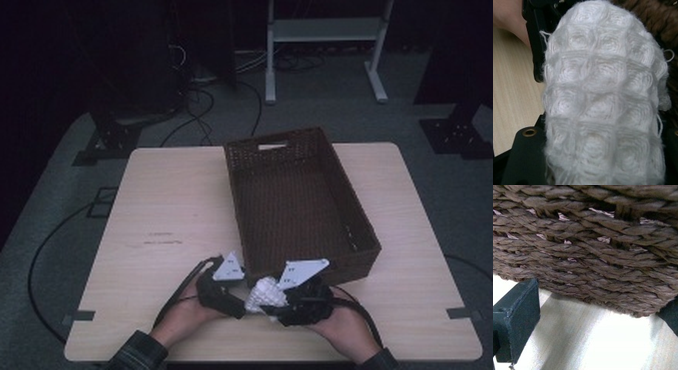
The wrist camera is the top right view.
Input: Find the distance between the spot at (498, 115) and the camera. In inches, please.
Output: That's 7in.
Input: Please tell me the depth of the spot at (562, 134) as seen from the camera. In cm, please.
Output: 6cm, roughly.
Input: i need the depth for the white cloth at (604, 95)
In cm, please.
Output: 6cm or so.
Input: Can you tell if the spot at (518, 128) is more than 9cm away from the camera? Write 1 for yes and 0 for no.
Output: 1
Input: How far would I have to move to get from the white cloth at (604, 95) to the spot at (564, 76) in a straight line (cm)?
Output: About 2cm apart.
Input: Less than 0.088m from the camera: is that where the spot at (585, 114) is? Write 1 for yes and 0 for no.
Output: 1
